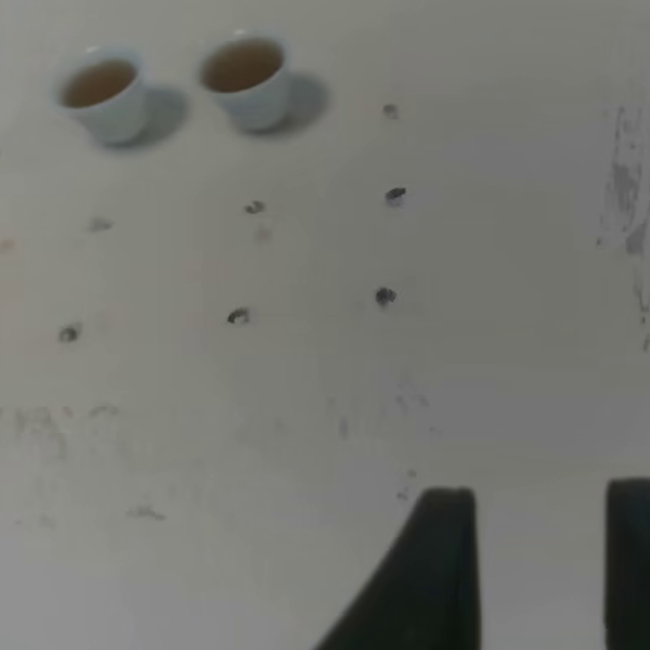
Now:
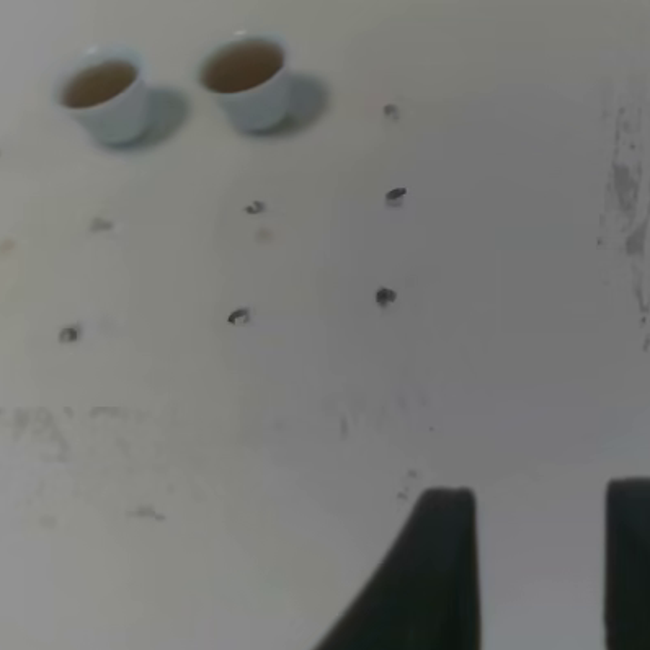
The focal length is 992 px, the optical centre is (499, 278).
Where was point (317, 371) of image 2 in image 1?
[316, 371]
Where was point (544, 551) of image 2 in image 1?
[544, 551]
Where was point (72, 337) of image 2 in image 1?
[71, 337]
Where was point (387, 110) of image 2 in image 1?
[387, 109]
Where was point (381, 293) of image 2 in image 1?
[380, 292]
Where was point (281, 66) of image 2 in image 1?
[281, 65]
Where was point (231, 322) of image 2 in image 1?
[230, 322]
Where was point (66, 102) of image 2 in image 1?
[64, 101]
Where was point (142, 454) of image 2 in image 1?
[141, 455]
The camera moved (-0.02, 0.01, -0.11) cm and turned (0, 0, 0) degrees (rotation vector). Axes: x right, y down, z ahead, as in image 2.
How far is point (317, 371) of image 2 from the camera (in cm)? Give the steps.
Match in image 1: (316, 371)
Lens distortion: small
Without the rotation = (316, 371) rotated by (0, 0, 0) degrees = (316, 371)
Parallax in x = 316 − 317 = -1 px, too small to triangulate
Estimated depth ≈ 46.4 cm
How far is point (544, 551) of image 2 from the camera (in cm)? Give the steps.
Match in image 1: (544, 551)
Lens distortion: small
Without the rotation = (544, 551) rotated by (0, 0, 0) degrees = (544, 551)
Parallax in x = 544 − 544 = 0 px, too small to triangulate
Estimated depth ≈ 39.3 cm
